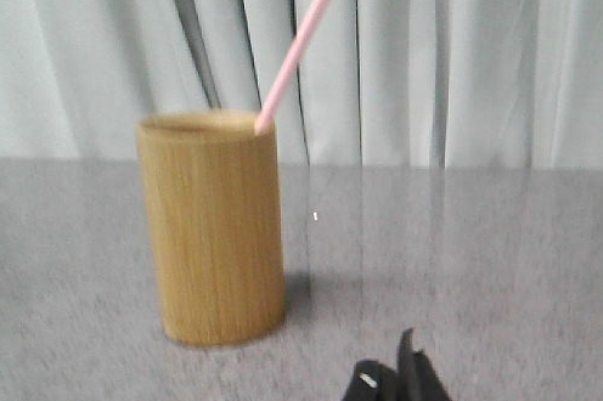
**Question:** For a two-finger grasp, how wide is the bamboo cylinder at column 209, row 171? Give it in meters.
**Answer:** 0.077 m

